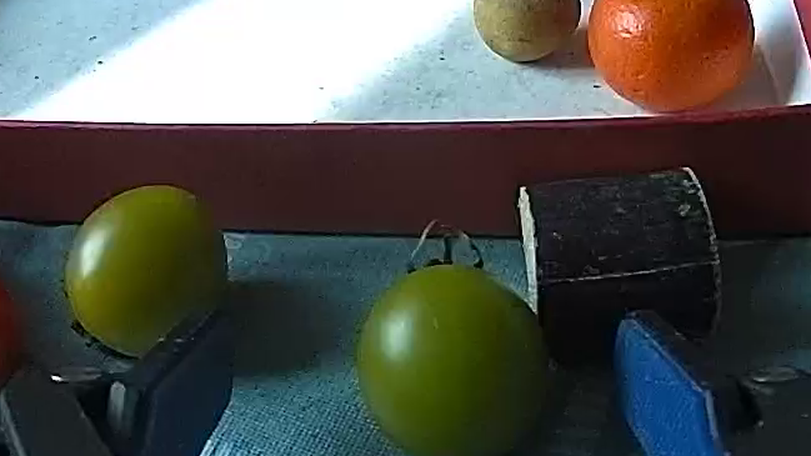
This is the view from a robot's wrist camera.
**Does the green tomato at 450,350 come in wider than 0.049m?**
no

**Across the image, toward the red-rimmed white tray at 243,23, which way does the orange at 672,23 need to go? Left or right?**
left

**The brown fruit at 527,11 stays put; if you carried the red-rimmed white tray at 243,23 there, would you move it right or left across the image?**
right

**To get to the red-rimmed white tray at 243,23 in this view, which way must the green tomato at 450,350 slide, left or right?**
left

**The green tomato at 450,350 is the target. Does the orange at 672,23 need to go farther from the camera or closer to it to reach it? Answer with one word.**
closer

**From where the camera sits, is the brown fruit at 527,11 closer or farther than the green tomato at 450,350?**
farther

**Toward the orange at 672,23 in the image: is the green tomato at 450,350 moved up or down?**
up

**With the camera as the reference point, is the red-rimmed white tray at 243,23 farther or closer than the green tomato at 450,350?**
farther

